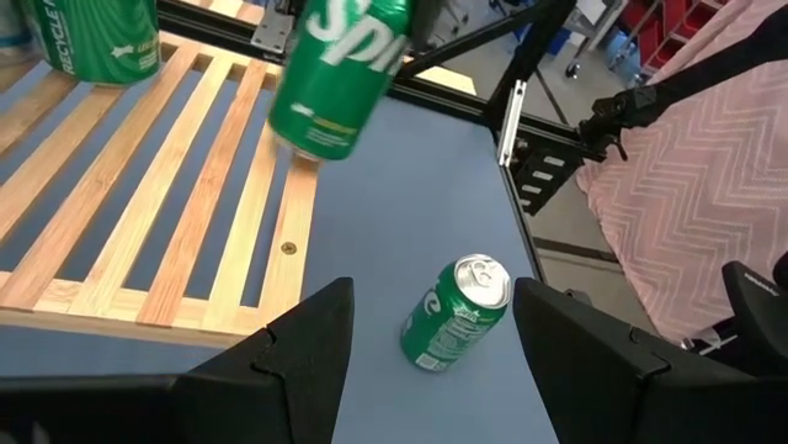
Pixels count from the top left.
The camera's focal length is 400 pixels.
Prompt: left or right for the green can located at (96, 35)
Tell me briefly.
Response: Easy: left.

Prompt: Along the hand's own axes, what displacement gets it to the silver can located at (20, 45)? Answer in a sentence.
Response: Go 0.25 metres left, 0.08 metres up and 0.17 metres forward.

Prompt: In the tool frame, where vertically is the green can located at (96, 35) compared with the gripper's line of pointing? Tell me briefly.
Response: 0.08 metres up.

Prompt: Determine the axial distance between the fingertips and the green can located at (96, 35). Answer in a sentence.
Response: The green can located at (96, 35) is 0.15 metres ahead.

